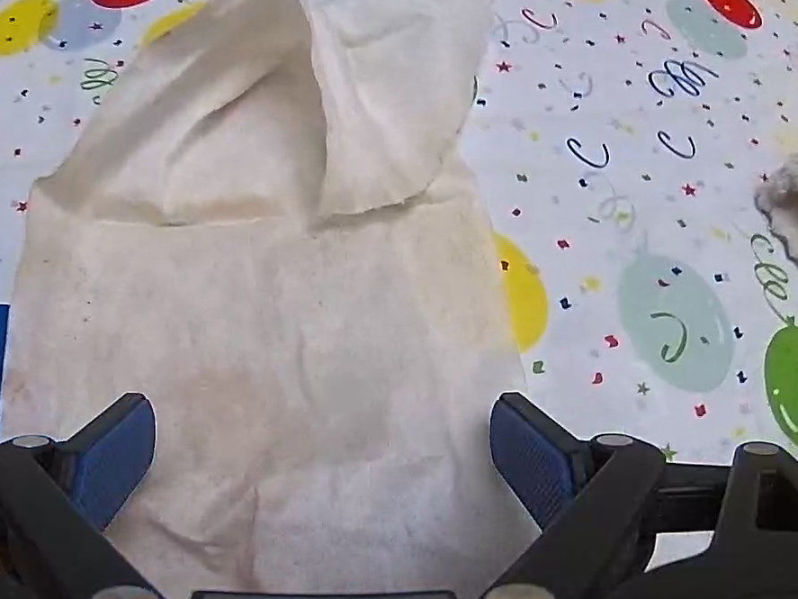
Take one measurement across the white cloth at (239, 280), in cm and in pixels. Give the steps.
Real span ≈ 14.4 cm
Opposite edges: (14, 288), (499, 271)
Span in the image = √((499 - 14)² + (288 - 271)²) = 485 px
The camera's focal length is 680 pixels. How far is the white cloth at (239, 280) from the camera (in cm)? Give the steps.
Distance = focal length · real span / span in the image = 680 · 14.4 / 485 = 20.2 cm
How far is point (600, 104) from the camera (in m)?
0.24
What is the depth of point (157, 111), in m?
0.20
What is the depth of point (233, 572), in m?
0.13
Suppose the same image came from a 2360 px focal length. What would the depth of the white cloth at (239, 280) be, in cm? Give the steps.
Distance = focal length · real span / span in the image = 2360 · 14.4 / 485 = 70.1 cm
